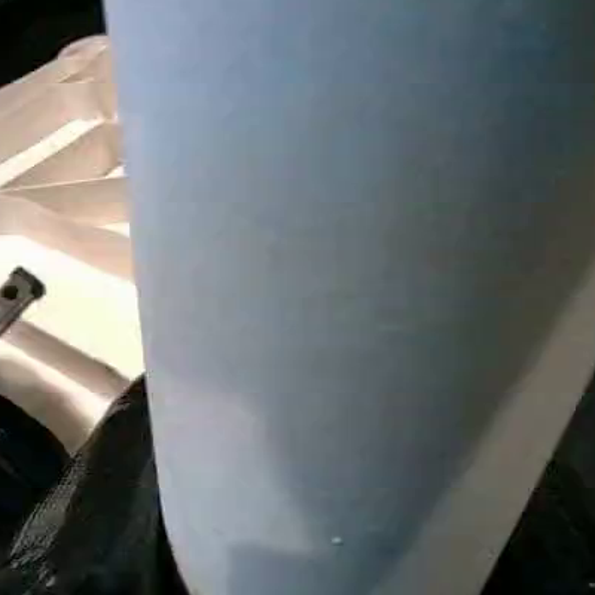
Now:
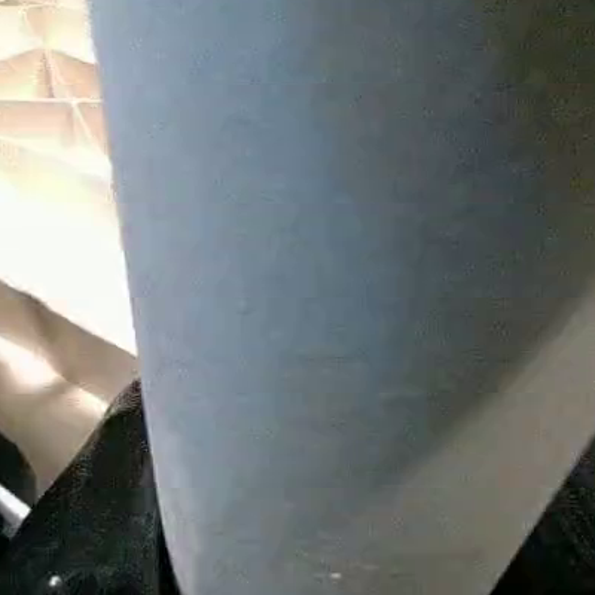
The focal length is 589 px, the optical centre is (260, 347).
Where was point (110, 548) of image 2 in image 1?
on the gripper
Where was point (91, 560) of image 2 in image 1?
on the gripper
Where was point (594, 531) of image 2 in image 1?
on the gripper
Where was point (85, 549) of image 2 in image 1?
on the gripper
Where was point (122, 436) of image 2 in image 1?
on the gripper
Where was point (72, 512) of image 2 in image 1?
on the gripper
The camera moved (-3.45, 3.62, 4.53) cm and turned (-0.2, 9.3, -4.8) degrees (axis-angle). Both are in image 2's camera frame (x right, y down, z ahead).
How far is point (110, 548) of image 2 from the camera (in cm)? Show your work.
In image 1: it moves with the camera, so can't triangulate
Depth ≈ 6.5 cm
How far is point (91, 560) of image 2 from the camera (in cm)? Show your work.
In image 1: it moves with the camera, so can't triangulate
Depth ≈ 6.4 cm
